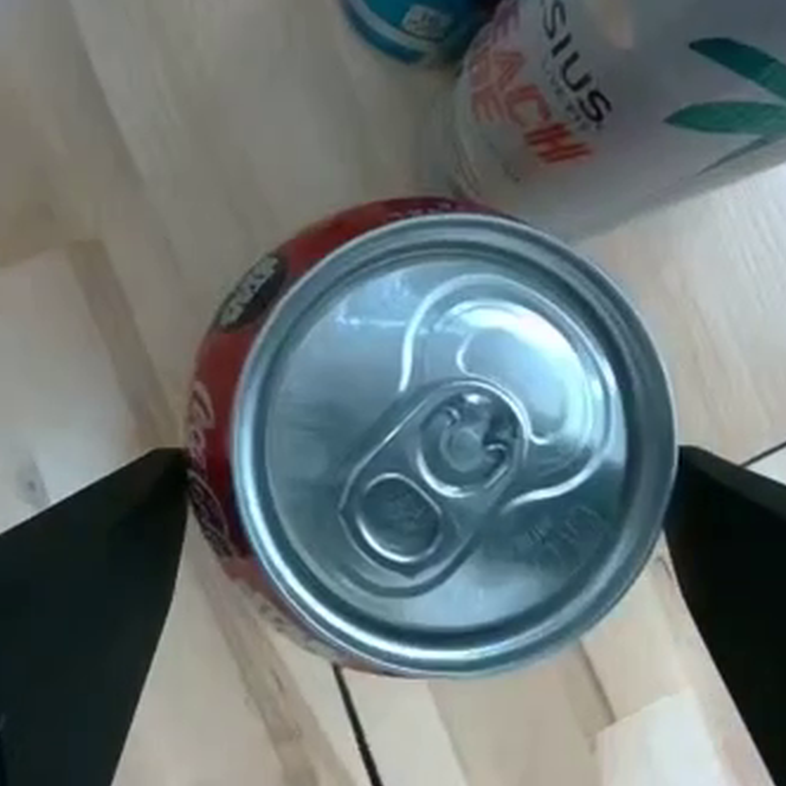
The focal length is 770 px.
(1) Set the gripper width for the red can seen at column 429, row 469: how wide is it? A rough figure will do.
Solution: 60 mm.
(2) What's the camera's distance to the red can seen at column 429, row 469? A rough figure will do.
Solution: 92 mm.
